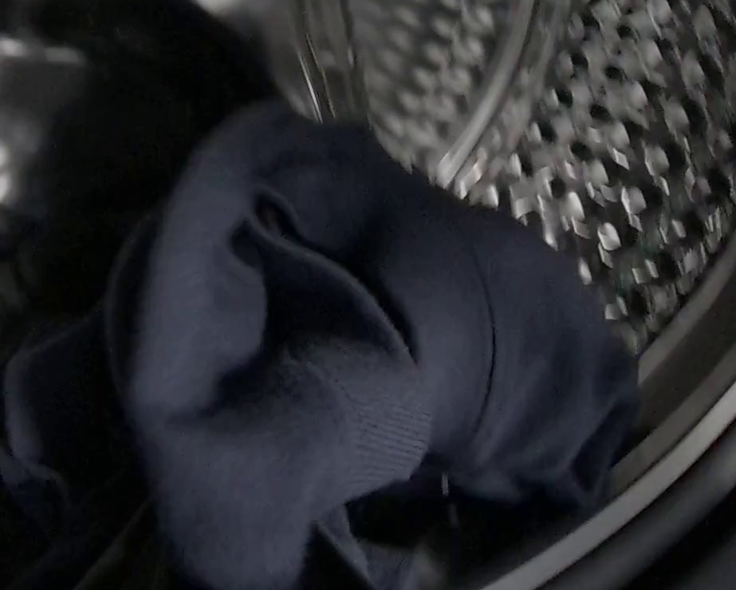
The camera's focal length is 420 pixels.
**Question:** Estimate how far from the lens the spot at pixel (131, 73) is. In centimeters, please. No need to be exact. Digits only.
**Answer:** 15

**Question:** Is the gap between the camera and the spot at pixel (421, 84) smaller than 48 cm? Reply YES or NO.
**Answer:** YES

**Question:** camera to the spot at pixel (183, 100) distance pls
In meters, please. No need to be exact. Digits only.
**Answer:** 0.18

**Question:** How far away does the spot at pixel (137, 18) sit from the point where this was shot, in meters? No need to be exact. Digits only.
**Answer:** 0.13

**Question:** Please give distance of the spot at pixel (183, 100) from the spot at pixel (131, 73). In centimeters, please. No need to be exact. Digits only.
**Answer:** 3

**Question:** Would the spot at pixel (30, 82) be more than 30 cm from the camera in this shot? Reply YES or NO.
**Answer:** NO

